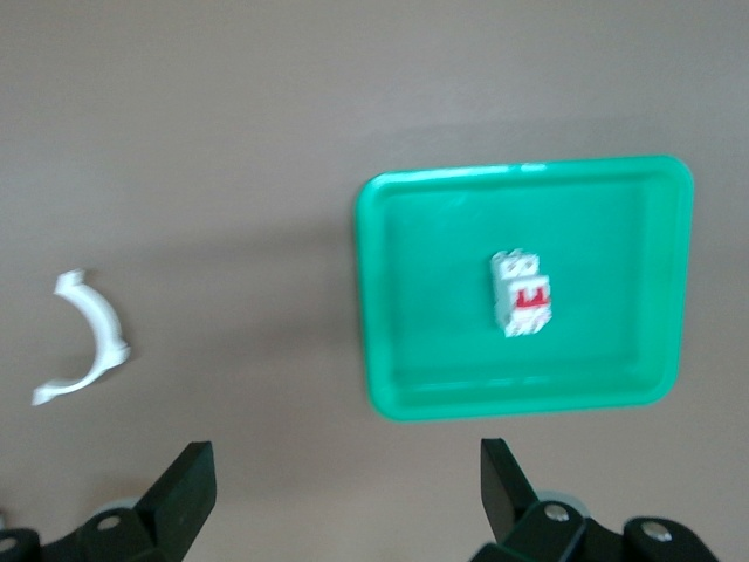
<question>Looking at the image, how far left or right of the fingertips is the green tray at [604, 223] in m?</question>
<answer>0.251 right</answer>
<question>Do you need to move left to be aligned with the small white arc clamp at [112, 350]?</question>
<answer>Yep</answer>
<question>How far should I advance the hand so its fingertips are level with the green tray in m?</question>
<answer>0.317</answer>
